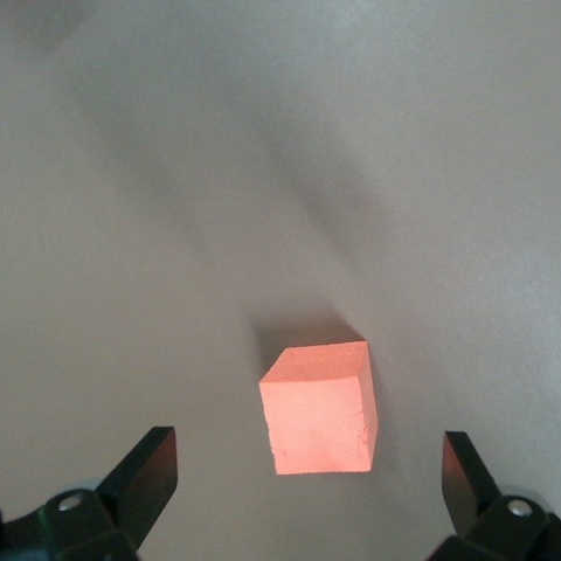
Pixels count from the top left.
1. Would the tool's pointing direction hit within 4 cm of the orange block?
Yes.
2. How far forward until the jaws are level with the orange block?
The orange block is 9.6 cm ahead.
